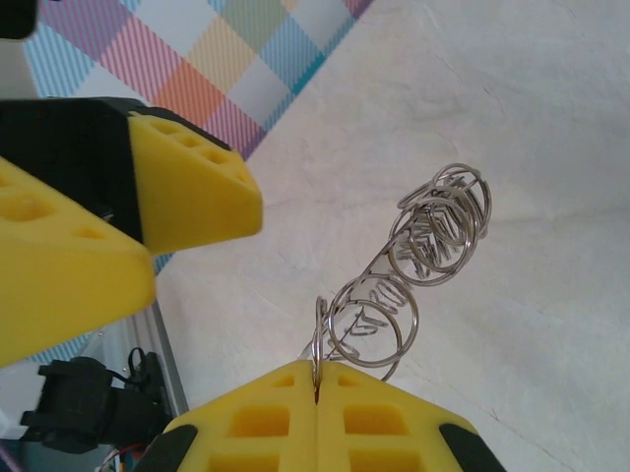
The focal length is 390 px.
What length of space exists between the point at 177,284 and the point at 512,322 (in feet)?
1.626

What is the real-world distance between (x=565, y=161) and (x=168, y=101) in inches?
21.94

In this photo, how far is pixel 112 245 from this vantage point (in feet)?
0.270

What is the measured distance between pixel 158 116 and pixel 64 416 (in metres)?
0.379

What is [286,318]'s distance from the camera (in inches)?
16.96

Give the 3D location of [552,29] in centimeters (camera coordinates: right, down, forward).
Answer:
(24.0, -20.5, 37.9)

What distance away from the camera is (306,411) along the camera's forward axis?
2.66 inches

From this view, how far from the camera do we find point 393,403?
70 millimetres

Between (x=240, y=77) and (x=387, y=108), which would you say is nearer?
(x=387, y=108)

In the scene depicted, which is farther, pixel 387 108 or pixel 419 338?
pixel 387 108

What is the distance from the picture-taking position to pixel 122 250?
81mm

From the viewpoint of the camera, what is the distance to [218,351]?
481 millimetres

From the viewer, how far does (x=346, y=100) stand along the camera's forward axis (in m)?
0.552

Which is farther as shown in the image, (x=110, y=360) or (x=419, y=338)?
(x=110, y=360)

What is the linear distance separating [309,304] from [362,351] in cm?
8.9

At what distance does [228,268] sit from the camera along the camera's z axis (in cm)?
54.8

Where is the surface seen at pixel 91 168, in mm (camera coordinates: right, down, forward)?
(-85, -27, 149)

